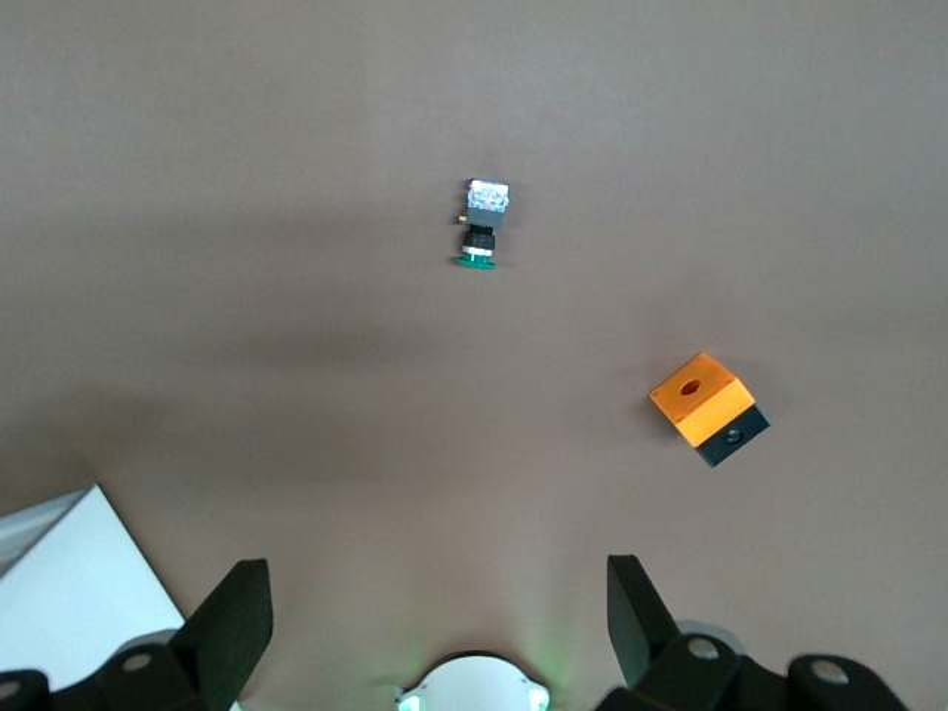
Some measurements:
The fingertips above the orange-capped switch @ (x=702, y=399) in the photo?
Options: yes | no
no

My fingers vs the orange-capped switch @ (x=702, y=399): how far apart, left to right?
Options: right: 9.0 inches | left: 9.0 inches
right: 9.0 inches

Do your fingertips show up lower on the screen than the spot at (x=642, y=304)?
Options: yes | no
yes

